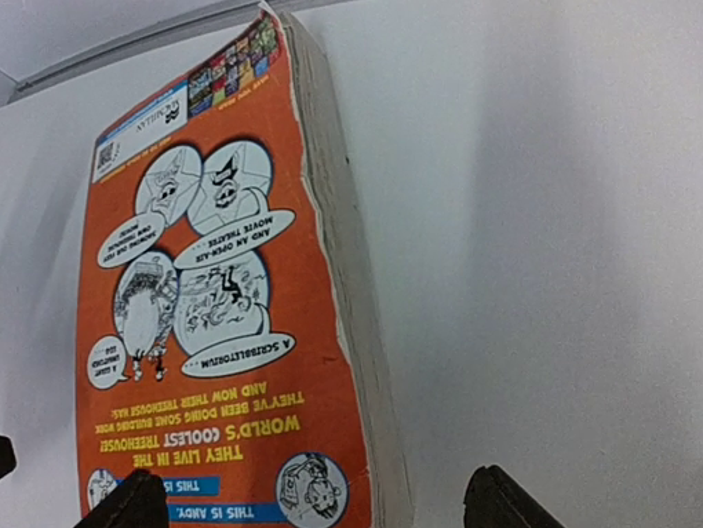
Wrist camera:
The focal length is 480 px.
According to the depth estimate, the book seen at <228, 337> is 14.5cm from the camera.
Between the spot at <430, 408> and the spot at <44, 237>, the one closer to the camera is the spot at <430, 408>.
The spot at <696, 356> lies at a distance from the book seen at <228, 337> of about 14.4cm.
